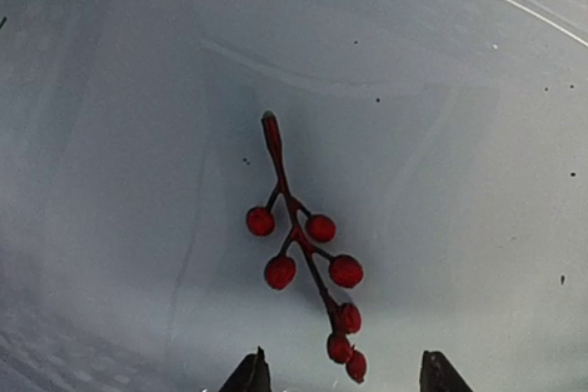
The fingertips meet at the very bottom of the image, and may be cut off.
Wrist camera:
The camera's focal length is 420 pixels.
Give the sideways, vertical and forward/back distances from the fingertips to the red berry sprig. [centimetres] Roughly is fine.
0 right, 1 up, 2 forward
